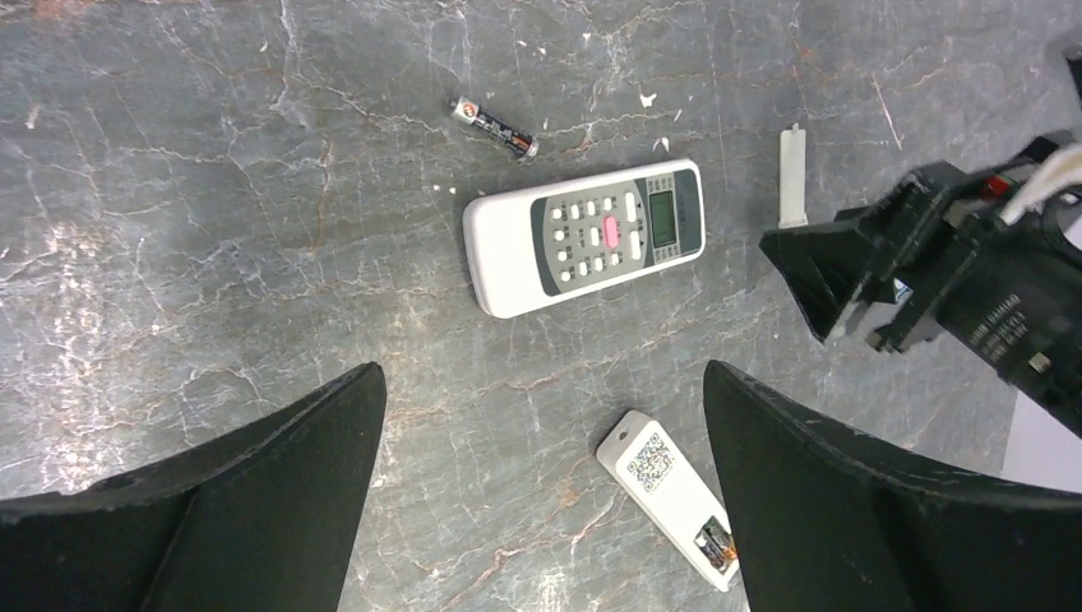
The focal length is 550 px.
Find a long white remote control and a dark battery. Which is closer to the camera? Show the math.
Long white remote control: at (579, 235), depth ~ 25.7 cm
Dark battery: at (467, 111), depth ~ 22.7 cm
Depths: 22.7 < 25.7
Closer: dark battery
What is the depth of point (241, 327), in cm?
20.4
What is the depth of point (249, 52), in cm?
19.2
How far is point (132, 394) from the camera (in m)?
0.190
